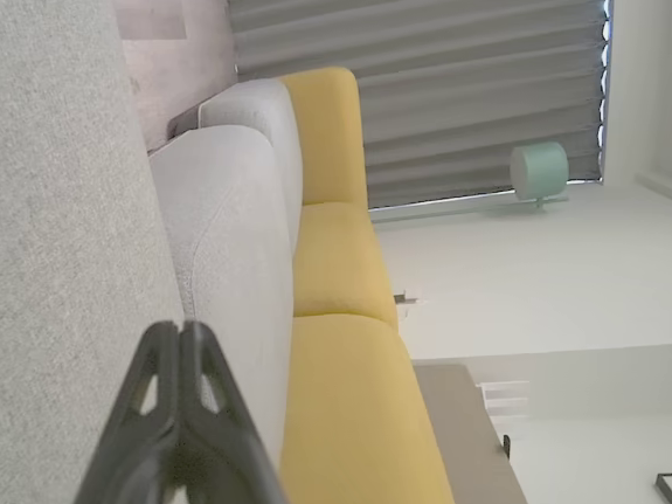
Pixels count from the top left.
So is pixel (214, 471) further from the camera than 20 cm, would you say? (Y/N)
N
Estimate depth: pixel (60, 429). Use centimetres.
20 cm from the camera.
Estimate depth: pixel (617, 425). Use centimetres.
Pixel (617, 425) sits about 216 cm away.
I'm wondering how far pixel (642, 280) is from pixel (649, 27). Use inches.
Estimated: 67 in.
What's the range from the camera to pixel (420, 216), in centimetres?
Maybe 362 cm.
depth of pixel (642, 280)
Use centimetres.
258 cm.
